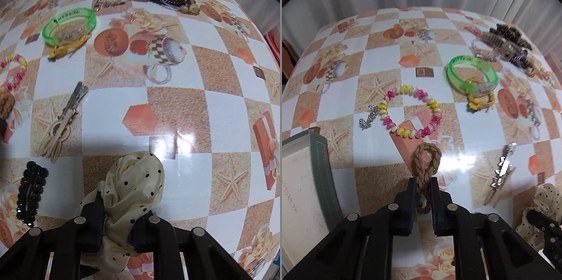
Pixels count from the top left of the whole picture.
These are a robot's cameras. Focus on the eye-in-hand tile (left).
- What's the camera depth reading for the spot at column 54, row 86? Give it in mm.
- Looks like 140 mm.
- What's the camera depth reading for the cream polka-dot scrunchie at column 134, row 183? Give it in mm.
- Looks like 94 mm.
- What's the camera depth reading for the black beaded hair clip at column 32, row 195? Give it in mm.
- Looks like 117 mm.
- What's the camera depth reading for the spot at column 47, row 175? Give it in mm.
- Looks like 127 mm.
